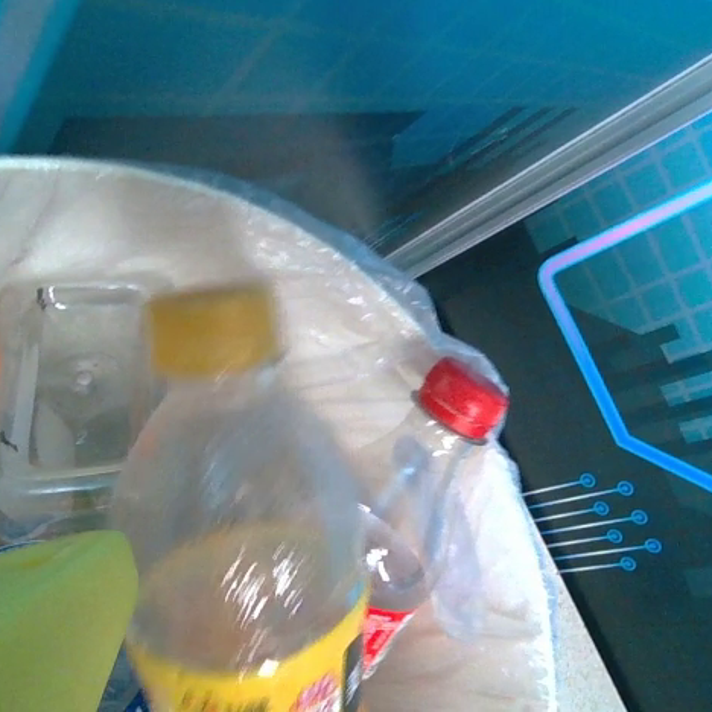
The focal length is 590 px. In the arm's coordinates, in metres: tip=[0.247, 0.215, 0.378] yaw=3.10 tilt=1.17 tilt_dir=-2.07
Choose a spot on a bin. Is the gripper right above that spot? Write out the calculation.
Bin: pixel (388, 279)
Spot straight below the gripper: (223, 592)
Error right in the picture ≈ 0.047 m
Error up in the picture ≈ 0.111 m
Picture right, in the arm's axes = (cos(yaw), sin(yaw)) = (cos(3.10), sin(3.10)) = (-0.999, 0.042)
Picture up, in the arm's axes = (-sin(yaw), cos(yaw)) = (-0.042, -0.999)
Move = error right × picture right + error up × picture up = 0.047 × (-0.999, 0.042) + 0.111 × (-0.042, -0.999) = (-0.052, -0.109) m
Goal = tip + move = (0.247, 0.215) + (-0.052, -0.109) = (0.195, 0.106) m
Length of the move = √((-0.052)² + (-0.109)²) = 0.121 m
Lined up (within 0.02 m)? 0.121 ≥ 0.02, so no
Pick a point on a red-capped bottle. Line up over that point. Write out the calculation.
Red-capped bottle: pixel (449, 438)
Spot straight below the gripper: (223, 592)
Error right in the picture ≈ 0.080 m
Error up in the picture ≈ 0.058 m
Picture right, in the arm's axes = (cos(yaw), sin(yaw)) = (cos(3.10), sin(3.10)) = (-0.999, 0.042)
Picture up, in the arm's axes = (-sin(yaw), cos(yaw)) = (-0.042, -0.999)
Move = error right × picture right + error up × picture up = 0.080 × (-0.999, 0.042) + 0.058 × (-0.042, -0.999) = (-0.082, -0.055) m
Goal = tip + move = (0.247, 0.215) + (-0.082, -0.055) = (0.165, 0.160) m
Length of the move = √((-0.082)² + (-0.055)²) = 0.099 m
Lined up to begin with (within 0.02 m)? 0.099 ≥ 0.02, so no
